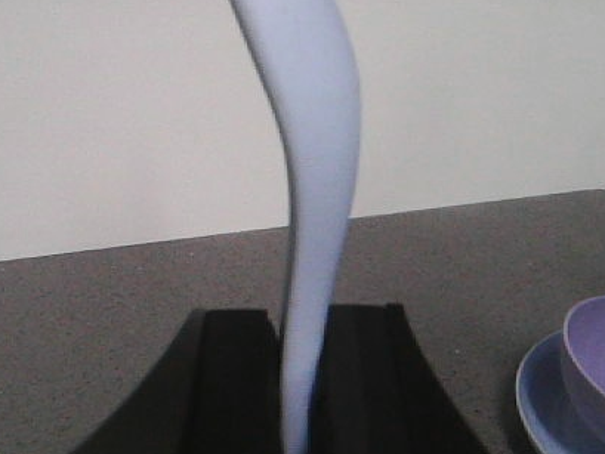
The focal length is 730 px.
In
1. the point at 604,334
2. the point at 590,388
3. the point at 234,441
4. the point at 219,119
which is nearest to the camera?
the point at 234,441

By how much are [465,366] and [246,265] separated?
0.241 meters

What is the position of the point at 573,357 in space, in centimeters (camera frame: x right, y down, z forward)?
(16.9, 8.1, 47.1)

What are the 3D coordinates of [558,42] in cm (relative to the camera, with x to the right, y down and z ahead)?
(27.9, -20.2, 79.4)

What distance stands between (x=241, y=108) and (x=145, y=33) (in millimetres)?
120

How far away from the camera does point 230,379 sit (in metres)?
0.099

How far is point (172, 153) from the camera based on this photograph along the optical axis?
0.733 meters

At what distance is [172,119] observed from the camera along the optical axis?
71.7 cm

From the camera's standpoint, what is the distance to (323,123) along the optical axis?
3.56 inches

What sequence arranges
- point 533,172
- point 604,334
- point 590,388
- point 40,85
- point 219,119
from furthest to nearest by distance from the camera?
point 533,172 > point 219,119 > point 40,85 > point 604,334 > point 590,388

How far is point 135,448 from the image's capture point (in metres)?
0.079

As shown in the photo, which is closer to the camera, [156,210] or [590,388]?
[590,388]

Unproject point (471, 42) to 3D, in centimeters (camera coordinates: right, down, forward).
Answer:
(17.8, -19.5, 76.6)

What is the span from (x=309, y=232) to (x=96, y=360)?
0.538 metres

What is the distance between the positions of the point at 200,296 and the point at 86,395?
0.150 meters

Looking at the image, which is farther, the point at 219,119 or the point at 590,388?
the point at 219,119

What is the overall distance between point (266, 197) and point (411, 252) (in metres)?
0.163

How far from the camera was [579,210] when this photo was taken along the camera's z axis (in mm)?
841

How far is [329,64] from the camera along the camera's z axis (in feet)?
0.299

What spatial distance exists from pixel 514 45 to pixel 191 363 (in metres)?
0.753

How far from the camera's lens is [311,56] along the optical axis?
90 millimetres

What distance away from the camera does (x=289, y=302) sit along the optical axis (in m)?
0.099
